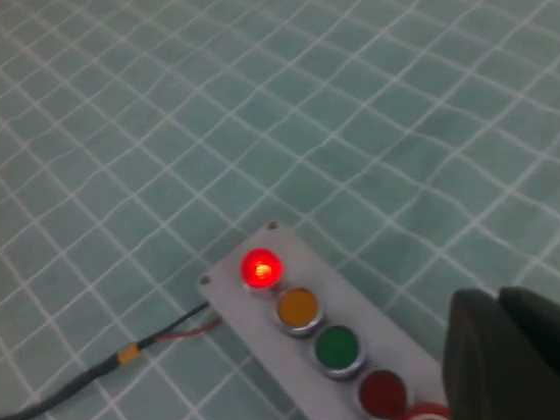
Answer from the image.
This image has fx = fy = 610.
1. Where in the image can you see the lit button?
[261, 269]
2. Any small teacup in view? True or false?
False.
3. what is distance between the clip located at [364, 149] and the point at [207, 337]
No clip in view.
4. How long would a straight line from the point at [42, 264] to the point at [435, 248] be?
12.9in.
